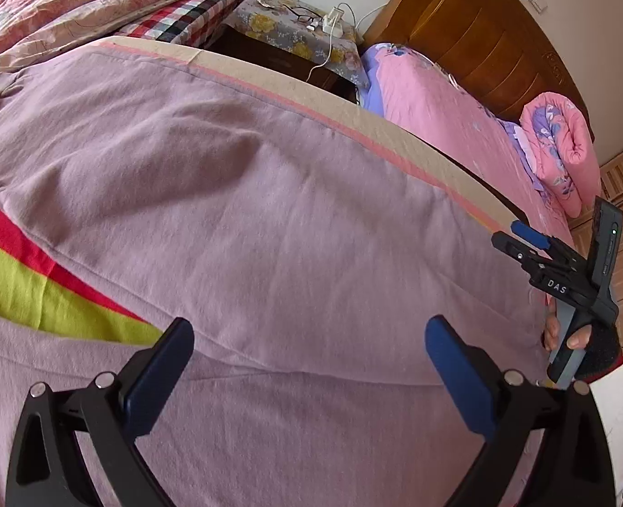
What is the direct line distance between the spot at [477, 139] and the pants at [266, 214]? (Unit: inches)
36.9 inches
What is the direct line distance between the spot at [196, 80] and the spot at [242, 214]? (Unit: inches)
6.0 inches
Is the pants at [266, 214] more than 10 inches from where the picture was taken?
no
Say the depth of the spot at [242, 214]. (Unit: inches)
7.5 inches
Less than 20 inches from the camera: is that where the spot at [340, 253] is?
yes
